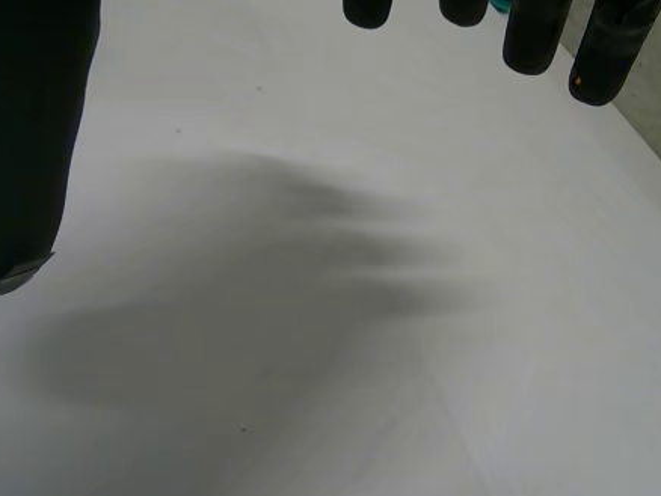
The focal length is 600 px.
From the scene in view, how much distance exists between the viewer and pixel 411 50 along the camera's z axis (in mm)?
396

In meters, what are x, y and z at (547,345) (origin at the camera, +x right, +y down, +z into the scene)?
(0.095, 0.043, 0.259)

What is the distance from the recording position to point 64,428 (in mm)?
130

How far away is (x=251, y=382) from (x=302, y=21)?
23.1 cm

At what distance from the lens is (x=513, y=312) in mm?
261

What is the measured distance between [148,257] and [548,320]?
18.7cm

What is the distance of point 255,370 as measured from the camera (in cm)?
16.7

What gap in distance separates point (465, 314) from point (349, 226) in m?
0.059

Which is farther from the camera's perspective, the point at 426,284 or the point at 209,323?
the point at 426,284

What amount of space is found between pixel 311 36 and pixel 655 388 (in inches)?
10.01

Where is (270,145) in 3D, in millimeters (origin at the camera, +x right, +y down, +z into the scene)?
(-24, -41, 238)

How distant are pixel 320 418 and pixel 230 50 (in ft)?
0.563

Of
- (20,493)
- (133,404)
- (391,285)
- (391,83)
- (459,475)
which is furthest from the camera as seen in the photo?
(391,83)

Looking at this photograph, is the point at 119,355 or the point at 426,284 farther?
the point at 426,284

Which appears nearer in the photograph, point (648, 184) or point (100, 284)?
point (100, 284)

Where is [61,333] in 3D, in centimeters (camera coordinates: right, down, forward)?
(-6.4, 2.0, 14.3)

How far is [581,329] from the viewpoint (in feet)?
0.939

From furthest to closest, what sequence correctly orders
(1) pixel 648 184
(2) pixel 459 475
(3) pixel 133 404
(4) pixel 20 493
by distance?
(1) pixel 648 184 > (2) pixel 459 475 > (3) pixel 133 404 > (4) pixel 20 493

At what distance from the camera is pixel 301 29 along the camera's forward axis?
0.320 meters

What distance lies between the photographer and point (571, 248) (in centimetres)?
34.0

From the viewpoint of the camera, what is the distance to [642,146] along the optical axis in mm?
641

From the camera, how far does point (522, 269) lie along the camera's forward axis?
291 millimetres

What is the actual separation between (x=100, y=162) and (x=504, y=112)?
0.320m
